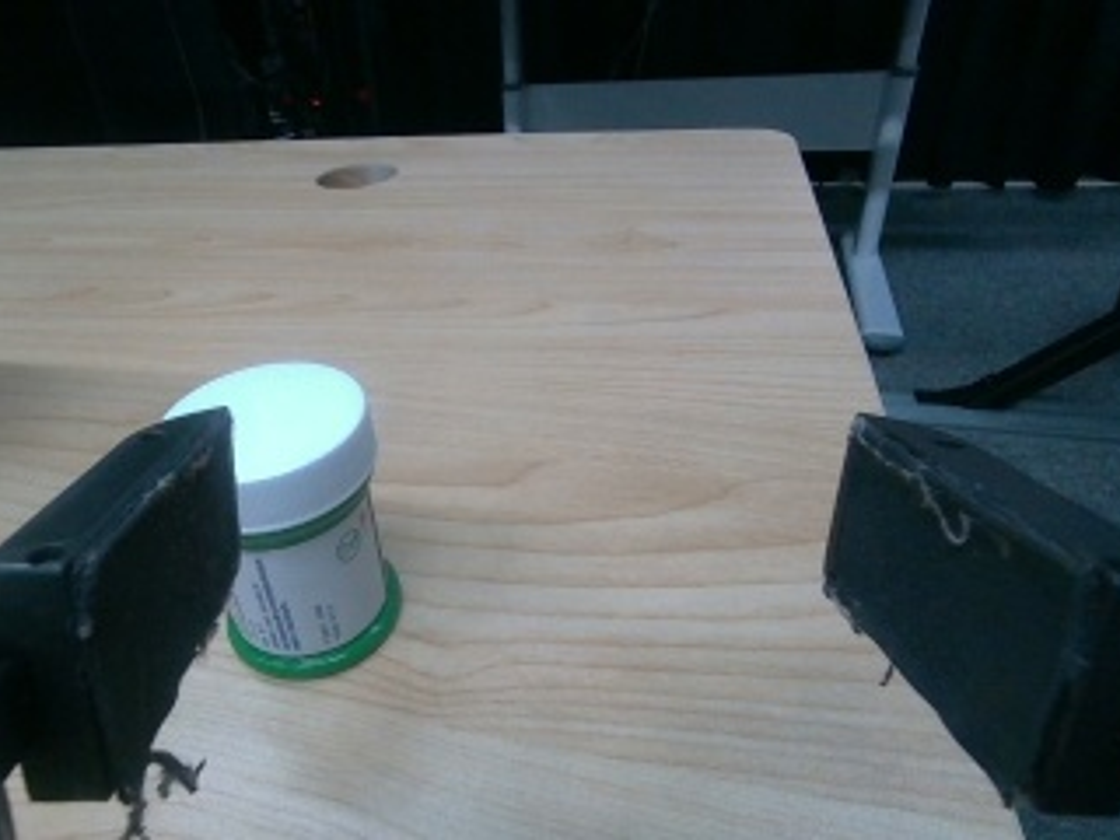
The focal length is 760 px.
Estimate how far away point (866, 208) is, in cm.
164.6
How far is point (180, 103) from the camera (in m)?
2.021
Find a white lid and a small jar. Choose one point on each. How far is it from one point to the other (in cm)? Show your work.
White lid: at (295, 400), depth ≈ 15.0 cm
Small jar: at (316, 589), depth ≈ 15.1 cm
Offset in the image plane ≈ 3.8 cm
Depth offset = 15.1 − 15.0 = 0.1 cm
Total distance = √(offset in the image plane² + depth offset²) = √(3.8² + 0.1²) = 3.8 cm
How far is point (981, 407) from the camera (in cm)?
124.8
